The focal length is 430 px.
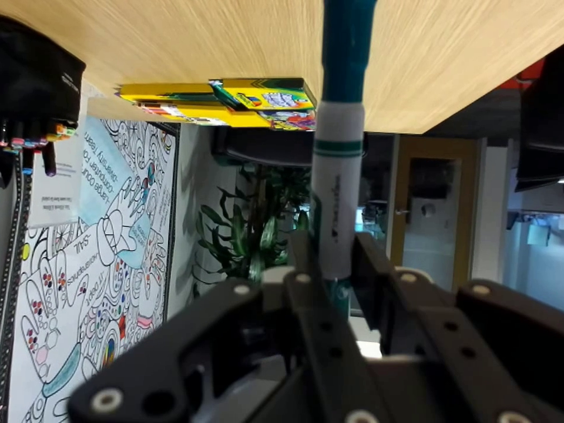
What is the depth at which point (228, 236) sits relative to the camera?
2.69 metres

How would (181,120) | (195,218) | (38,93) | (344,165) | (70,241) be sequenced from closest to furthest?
(344,165) < (38,93) < (181,120) < (70,241) < (195,218)

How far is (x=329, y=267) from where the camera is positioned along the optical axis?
6.43 inches

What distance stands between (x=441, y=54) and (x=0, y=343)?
3.509 feet

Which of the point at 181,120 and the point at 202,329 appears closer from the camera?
the point at 202,329

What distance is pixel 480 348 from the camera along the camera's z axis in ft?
0.31

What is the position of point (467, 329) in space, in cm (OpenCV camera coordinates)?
(4.1, 2.6, 10.0)

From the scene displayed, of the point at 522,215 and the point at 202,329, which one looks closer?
the point at 202,329

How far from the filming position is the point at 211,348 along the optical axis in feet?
0.33

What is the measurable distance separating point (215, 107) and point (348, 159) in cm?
73.7

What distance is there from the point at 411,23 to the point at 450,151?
5.62 metres

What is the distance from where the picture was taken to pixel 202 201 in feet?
8.85

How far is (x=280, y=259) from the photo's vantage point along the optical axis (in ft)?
8.19

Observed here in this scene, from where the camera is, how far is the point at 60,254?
1.19m

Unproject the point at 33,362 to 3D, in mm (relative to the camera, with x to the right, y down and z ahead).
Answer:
(-663, 403, 1105)

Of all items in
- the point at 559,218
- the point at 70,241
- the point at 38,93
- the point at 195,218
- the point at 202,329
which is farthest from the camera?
the point at 559,218

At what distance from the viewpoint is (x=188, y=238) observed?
2.47 m

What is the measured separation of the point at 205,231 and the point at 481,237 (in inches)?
161.80

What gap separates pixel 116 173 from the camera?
59.16 inches

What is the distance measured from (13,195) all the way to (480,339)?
1093 millimetres

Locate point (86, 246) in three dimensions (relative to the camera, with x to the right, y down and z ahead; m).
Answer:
(-0.623, 0.111, 1.335)

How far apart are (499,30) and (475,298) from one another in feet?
1.60

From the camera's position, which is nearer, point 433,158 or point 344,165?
point 344,165
